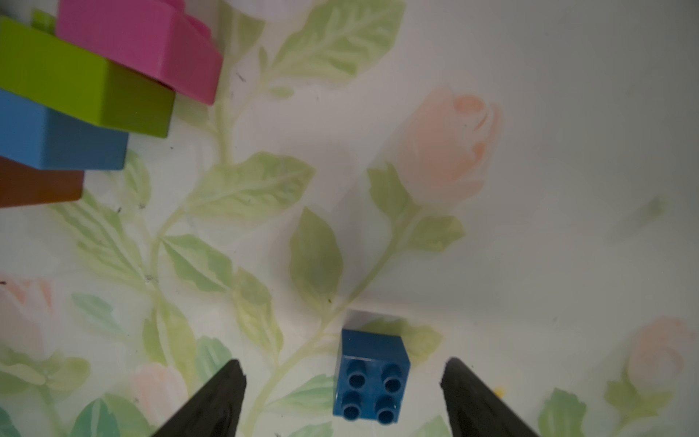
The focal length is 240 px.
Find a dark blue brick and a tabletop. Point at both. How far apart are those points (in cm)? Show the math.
Dark blue brick: at (371, 374), depth: about 11.3 cm
Tabletop: at (529, 170), depth: about 11.4 cm
Offset across the image: about 11.5 cm
Depth offset = 11.4 - 11.3 = 0.1 cm
Total distance = sqrt(offset across the image^2 + depth offset^2) = sqrt(11.5^2 + 0.1^2) = 11.5 cm
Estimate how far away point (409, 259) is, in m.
0.123
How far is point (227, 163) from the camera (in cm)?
11.2
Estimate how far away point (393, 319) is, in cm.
13.0
